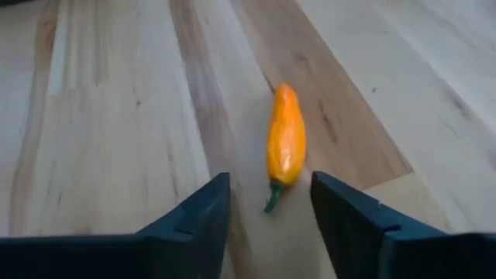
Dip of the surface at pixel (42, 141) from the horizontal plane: 0°
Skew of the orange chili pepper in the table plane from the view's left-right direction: 84°
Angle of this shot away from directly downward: 30°
